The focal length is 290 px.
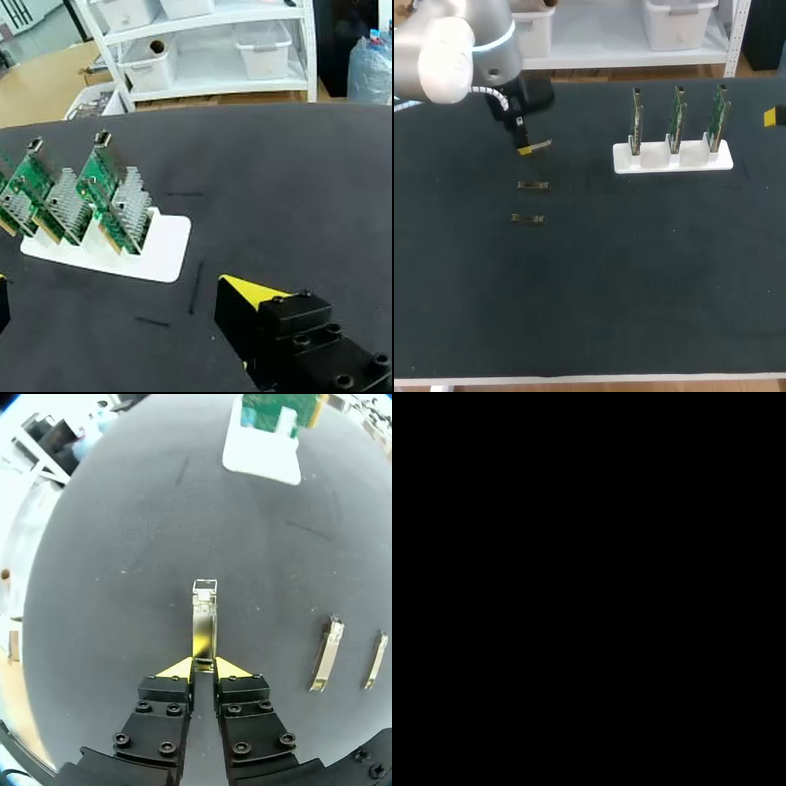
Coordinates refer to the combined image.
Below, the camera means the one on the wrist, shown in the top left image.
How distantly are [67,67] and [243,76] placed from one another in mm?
1999

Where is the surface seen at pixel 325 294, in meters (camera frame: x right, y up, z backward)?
(0.130, -0.093, -0.248)

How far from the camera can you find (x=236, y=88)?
4.791 feet

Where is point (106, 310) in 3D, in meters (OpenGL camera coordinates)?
(-0.089, -0.123, -0.276)

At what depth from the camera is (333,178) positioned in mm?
327

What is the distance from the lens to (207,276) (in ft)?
0.936

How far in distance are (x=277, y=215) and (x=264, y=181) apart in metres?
0.051

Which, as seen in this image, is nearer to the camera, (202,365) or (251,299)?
(251,299)

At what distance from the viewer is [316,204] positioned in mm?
312

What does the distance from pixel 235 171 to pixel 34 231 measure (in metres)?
0.266

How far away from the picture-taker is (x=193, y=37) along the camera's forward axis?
5.543 feet

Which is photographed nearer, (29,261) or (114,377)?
(114,377)

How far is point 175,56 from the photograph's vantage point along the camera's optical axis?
5.192 ft

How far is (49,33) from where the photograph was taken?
2852mm

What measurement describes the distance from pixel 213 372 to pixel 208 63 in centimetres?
168.1

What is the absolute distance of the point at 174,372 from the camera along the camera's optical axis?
0.228m

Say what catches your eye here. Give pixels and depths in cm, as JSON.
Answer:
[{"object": "white holder", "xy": [164, 250], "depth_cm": 30.9}]
